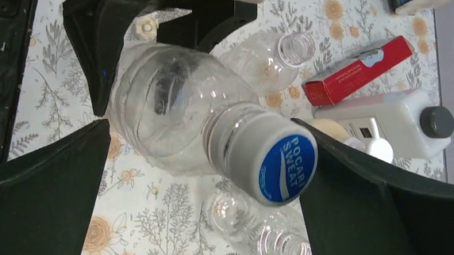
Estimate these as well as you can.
Would the black lid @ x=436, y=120 be in the half of this photo touching the neighbouring image if the neighbour went on the right?
yes
Is the black lid inside a full-height crop that spans from the image's left edge to the gripper?
no
